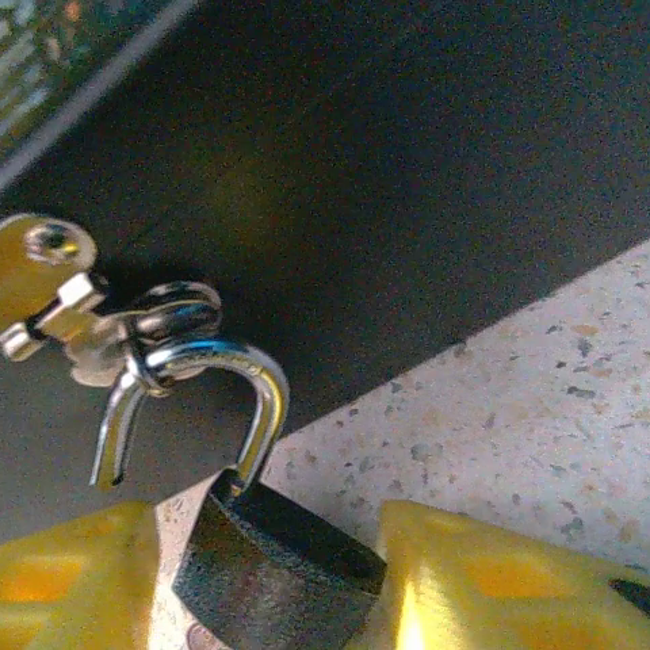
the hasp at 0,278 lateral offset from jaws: left 29 mm
